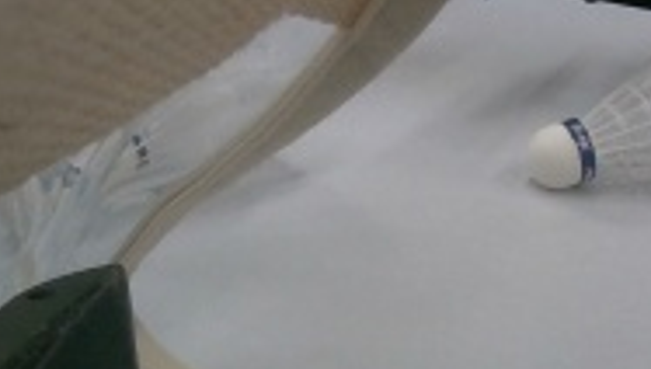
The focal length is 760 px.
**Question:** In this image, which is closer: point x=471, y=85 or point x=335, y=214?
**Answer:** point x=335, y=214

**Question:** What is the Euclidean distance between point x=304, y=165 and point x=523, y=130 (m)?
**Answer:** 0.111 meters

**Question:** Estimate the camera's range to point x=523, y=130. In m, please.
**Answer:** 0.349 meters

**Question:** Is point x=262, y=127 more in the foreground than point x=304, y=165? Reply YES or NO.
**Answer:** YES

**Question:** Distance, point x=335, y=214 to point x=402, y=238 (m)?
**Answer:** 0.028 meters

**Question:** Looking at this photo, what's the depth of point x=402, y=238 (m)?
**Answer:** 0.262 meters

**Question:** camera to point x=147, y=154 distance pls
In m, please.
**Answer:** 0.278 meters

**Question:** How far is point x=471, y=85 from point x=147, y=154 (m)?
**Answer:** 0.188 meters

